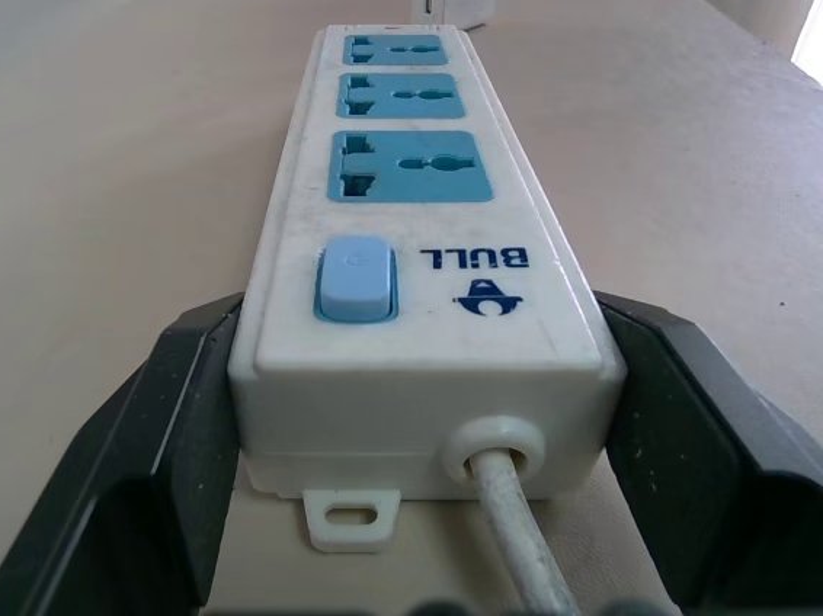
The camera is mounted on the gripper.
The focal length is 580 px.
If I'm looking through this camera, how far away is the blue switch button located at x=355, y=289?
Approximately 8.7 centimetres.
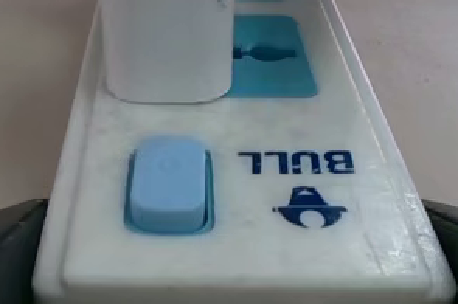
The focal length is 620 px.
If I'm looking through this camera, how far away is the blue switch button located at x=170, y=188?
Approximately 9.2 centimetres.
